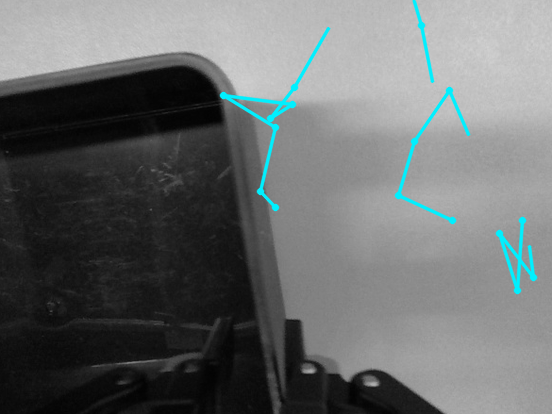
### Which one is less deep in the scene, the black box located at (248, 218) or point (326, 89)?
the black box located at (248, 218)

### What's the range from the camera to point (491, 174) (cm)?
19.7 centimetres

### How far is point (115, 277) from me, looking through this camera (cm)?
22.4 centimetres

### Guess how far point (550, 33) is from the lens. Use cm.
17.8 centimetres

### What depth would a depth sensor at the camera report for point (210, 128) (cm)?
20.0 centimetres

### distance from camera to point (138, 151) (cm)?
20.7 centimetres

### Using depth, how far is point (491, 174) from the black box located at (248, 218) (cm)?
15.6 centimetres

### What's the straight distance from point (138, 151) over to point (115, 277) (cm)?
7.9 centimetres

